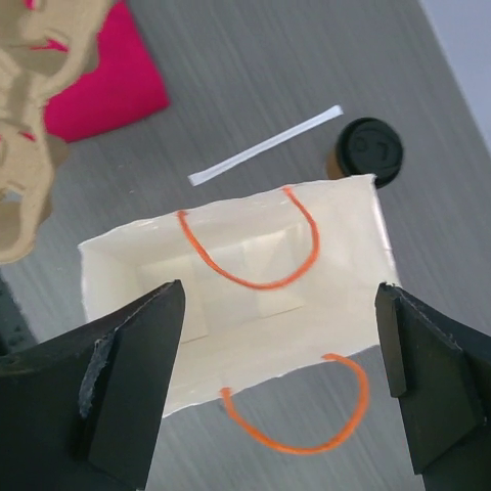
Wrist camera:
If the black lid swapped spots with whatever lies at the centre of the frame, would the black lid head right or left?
Left
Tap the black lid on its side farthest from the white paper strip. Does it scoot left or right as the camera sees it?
Left
